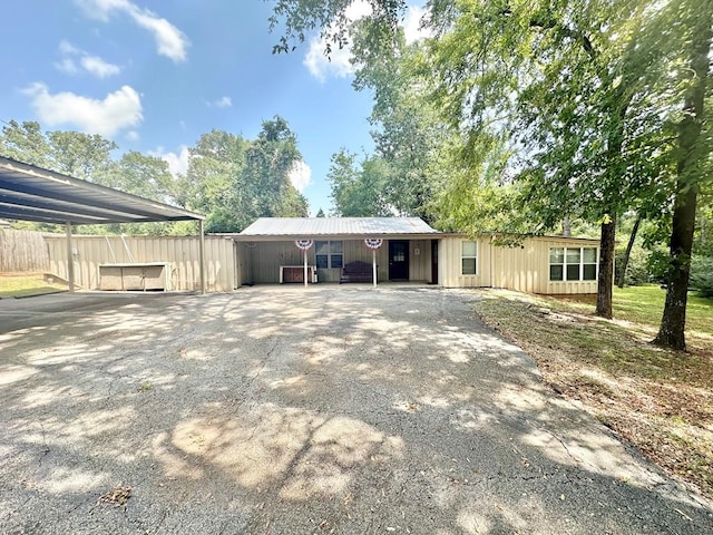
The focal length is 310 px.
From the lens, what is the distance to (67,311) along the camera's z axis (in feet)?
25.4

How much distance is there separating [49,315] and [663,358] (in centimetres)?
1207

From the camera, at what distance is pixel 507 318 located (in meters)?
7.01

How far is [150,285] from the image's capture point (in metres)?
11.7

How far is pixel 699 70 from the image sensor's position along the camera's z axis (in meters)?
4.16

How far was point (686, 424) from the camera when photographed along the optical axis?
291cm

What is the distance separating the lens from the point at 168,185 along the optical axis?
38.0 meters

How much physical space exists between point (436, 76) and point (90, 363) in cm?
941

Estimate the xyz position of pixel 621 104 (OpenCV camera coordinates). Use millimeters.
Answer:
(3589, -2214, 4250)

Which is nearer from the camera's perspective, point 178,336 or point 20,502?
point 20,502

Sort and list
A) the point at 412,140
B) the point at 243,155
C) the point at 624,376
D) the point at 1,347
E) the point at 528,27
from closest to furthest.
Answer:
the point at 624,376 < the point at 1,347 < the point at 528,27 < the point at 412,140 < the point at 243,155

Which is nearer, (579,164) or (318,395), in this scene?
(318,395)

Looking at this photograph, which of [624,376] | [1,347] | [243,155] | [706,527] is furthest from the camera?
[243,155]

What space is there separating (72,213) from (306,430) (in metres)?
12.1

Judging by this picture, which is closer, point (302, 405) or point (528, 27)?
point (302, 405)

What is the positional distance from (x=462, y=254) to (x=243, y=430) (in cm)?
1117

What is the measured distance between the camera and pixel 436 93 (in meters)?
8.27

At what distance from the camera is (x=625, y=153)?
4465mm

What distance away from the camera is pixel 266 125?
2511cm

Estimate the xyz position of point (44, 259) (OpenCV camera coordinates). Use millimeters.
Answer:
(-12933, -346, 12969)

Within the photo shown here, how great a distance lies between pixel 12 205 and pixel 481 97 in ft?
42.1

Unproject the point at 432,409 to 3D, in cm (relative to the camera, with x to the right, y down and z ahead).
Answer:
(74, 138, 305)

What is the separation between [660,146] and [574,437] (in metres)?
4.38
